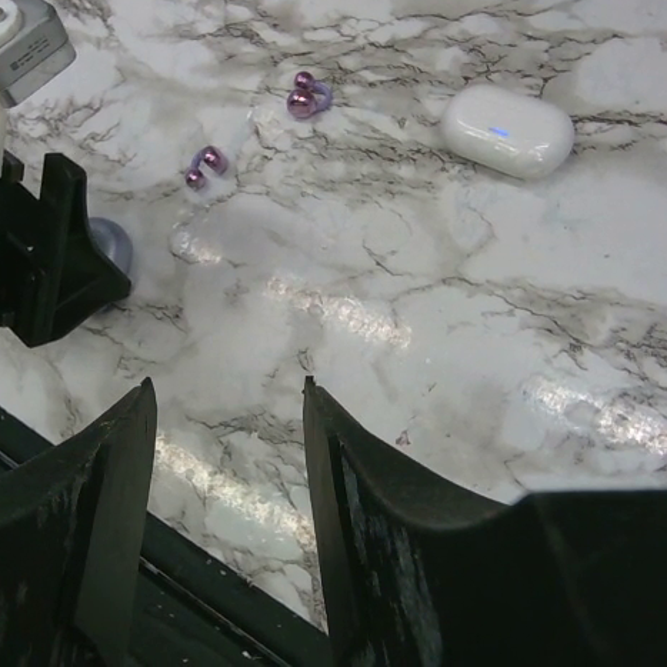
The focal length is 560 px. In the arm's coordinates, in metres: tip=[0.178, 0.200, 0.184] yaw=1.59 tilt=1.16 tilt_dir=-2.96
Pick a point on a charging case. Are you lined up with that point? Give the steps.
Charging case: pixel (512, 132)
Spot straight below the gripper: (349, 439)
Error right in the picture ≈ 0.097 m
Error up in the picture ≈ 0.148 m
Picture right, in the arm's axes = (cos(yaw), sin(yaw)) = (cos(1.59), sin(1.59)) = (-0.019, 1.000)
Picture up, in the arm's axes = (-sin(yaw), cos(yaw)) = (-1.000, -0.019)
Move = error right × picture right + error up × picture up = 0.097 × (-0.019, 1.000) + 0.148 × (-1.000, -0.019) = (-0.150, 0.094) m
Target = tip + move = (0.178, 0.200) + (-0.150, 0.094) = (0.028, 0.294) m
Distance to move = √((-0.150)² + 0.094²) = 0.177 m
Lined up (within 0.02 m)? 0.177 ≥ 0.02, so no
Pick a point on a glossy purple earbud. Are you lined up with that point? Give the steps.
Glossy purple earbud: pixel (302, 103)
Spot straight below the gripper: (349, 439)
Error right in the picture ≈ -0.014 m
Error up in the picture ≈ 0.200 m
Picture right, in the arm's axes = (cos(yaw), sin(yaw)) = (cos(1.59), sin(1.59)) = (-0.019, 1.000)
Picture up, in the arm's axes = (-sin(yaw), cos(yaw)) = (-1.000, -0.019)
Move = error right × picture right + error up × picture up = -0.014 × (-0.019, 1.000) + 0.200 × (-1.000, -0.019) = (-0.200, -0.018) m
Target = tip + move = (0.178, 0.200) + (-0.200, -0.018) = (-0.022, 0.182) m
Distance to move = √((-0.200)² + (-0.018)²) = 0.201 m
Lined up (within 0.02 m)? 0.201 ≥ 0.02, so no
